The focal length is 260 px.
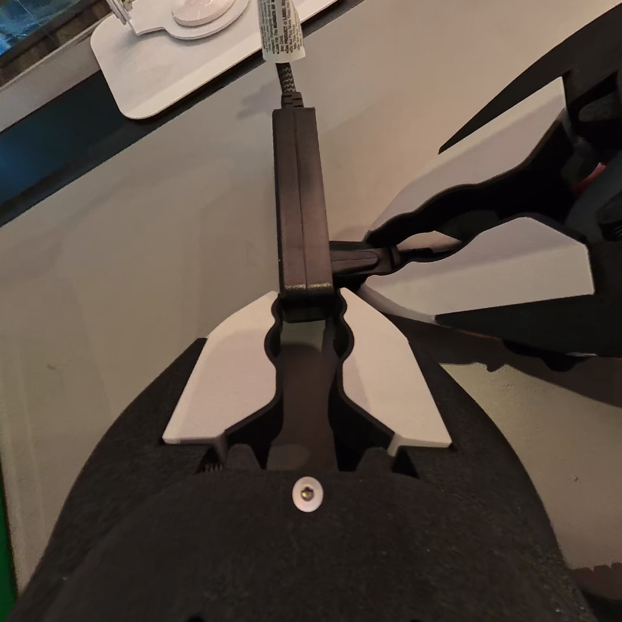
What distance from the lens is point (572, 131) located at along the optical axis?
0.257 ft

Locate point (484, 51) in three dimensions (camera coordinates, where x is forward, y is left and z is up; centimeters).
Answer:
(17.8, -11.9, 17.7)

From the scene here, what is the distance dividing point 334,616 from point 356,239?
6.01 inches

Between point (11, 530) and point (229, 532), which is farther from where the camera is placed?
point (11, 530)

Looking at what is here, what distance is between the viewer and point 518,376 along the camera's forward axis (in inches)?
4.95

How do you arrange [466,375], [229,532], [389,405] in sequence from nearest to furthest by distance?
1. [229,532]
2. [389,405]
3. [466,375]

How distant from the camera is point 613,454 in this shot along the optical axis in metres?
0.11

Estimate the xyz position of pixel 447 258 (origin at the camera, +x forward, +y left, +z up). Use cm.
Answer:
(9.6, -5.0, 1.9)

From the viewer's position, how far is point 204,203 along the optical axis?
0.19 metres

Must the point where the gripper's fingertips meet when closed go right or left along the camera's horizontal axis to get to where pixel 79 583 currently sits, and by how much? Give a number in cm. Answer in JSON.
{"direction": "left", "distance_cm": 3.4}

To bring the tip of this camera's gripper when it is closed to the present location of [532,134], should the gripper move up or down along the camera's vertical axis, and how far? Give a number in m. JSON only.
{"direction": "up", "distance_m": 0.047}

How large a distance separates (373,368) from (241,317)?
0.179ft

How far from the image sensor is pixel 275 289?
161 millimetres

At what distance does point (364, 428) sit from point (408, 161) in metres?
0.17

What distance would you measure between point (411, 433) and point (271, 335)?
0.181 feet

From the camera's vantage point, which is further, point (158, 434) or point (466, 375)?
point (466, 375)

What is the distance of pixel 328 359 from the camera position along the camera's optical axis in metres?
0.14

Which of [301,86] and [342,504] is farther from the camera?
[301,86]

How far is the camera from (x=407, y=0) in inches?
8.04

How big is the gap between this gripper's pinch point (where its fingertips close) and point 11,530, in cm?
21.7

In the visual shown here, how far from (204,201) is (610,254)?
206 millimetres

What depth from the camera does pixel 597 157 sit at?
8.2cm

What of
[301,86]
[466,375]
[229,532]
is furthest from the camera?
[301,86]

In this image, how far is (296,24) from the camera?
0.484 ft

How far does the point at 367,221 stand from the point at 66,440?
0.23 m

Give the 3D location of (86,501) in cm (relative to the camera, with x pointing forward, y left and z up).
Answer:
(5.1, 4.4, -3.7)

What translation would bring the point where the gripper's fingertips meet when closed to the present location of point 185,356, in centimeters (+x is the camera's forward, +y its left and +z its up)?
(-5.8, 4.0, -2.3)
